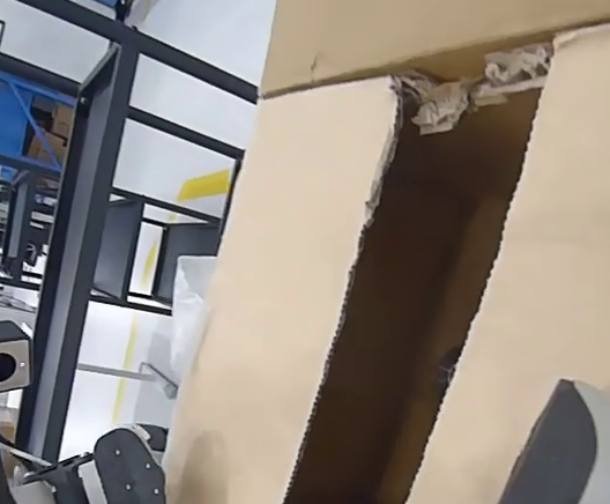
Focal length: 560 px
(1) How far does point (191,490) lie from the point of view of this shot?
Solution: approx. 27.6 cm
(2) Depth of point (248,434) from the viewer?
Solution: approx. 24.1 cm
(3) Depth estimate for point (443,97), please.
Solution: approx. 20.2 cm
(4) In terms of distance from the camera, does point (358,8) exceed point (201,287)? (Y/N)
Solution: N
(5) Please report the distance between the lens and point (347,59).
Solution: approx. 22.7 cm
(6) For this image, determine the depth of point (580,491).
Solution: approx. 7.2 cm
